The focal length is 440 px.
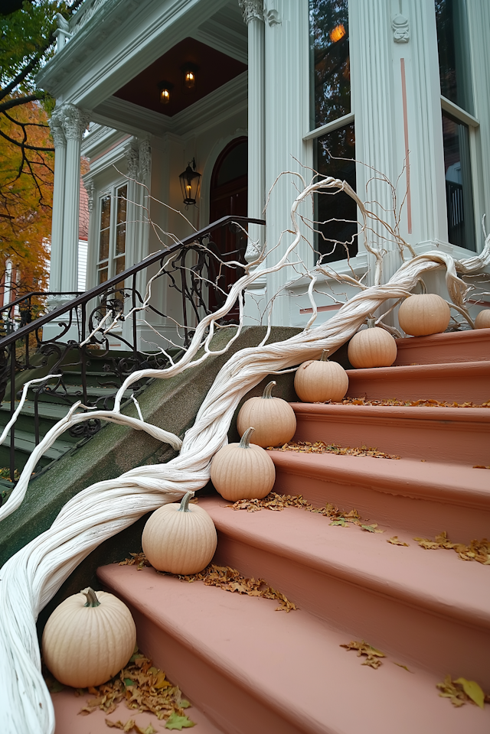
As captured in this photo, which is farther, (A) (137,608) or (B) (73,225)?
(B) (73,225)

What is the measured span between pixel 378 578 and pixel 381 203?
2.75 metres

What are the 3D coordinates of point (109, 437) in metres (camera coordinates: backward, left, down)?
(-2.08, 0.64, 0.33)

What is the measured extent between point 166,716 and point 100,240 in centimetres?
863

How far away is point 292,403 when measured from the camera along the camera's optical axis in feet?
8.35

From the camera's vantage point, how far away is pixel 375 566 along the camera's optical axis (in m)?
1.31

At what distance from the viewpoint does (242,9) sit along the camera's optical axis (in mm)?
4426

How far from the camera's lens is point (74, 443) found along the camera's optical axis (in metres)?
2.76

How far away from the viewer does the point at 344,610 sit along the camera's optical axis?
1.34m

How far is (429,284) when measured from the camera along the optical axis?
10.1ft

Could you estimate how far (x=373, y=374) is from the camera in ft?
8.25

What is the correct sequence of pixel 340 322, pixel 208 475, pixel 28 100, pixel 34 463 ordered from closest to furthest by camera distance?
pixel 34 463 < pixel 208 475 < pixel 340 322 < pixel 28 100

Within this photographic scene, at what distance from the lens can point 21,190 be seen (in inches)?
398

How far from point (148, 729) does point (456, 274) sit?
9.51 ft

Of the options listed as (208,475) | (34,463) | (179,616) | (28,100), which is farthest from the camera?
(28,100)

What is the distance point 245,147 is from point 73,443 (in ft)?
17.7

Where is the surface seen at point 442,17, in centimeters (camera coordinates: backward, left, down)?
(-377, -169, -299)

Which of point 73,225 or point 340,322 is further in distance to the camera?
point 73,225

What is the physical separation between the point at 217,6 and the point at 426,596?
18.4 feet

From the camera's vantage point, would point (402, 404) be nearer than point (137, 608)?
No

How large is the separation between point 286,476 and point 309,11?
4.17 meters

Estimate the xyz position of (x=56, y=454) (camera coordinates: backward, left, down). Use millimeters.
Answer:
(-2494, 1067, 496)

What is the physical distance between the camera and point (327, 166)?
3.81m
